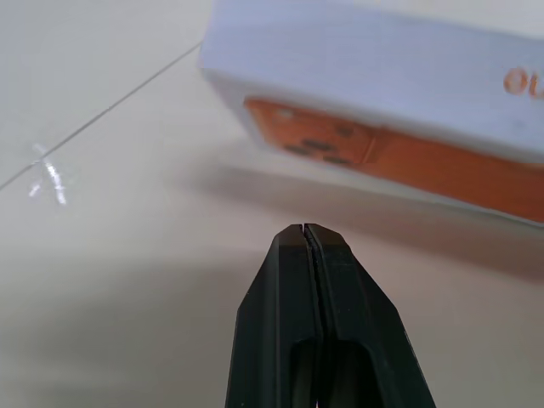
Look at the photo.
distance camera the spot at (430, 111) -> approx. 0.080 m
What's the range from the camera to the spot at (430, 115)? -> approx. 0.080 m
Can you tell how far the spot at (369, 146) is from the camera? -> approx. 0.103 m
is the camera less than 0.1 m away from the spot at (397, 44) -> yes
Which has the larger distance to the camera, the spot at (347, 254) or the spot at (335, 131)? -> the spot at (335, 131)
